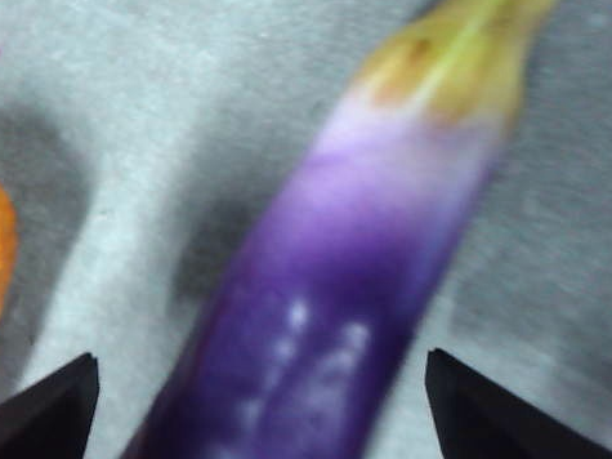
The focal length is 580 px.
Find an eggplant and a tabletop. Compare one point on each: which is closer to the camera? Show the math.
Eggplant: pixel (316, 348), depth ≈ 10.2 cm
Tabletop: pixel (161, 65), depth ≈ 13.5 cm
Compare the depths: 10.2 < 13.5
Answer: eggplant
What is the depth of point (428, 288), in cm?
11.3
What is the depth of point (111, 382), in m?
0.147
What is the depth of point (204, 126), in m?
0.135
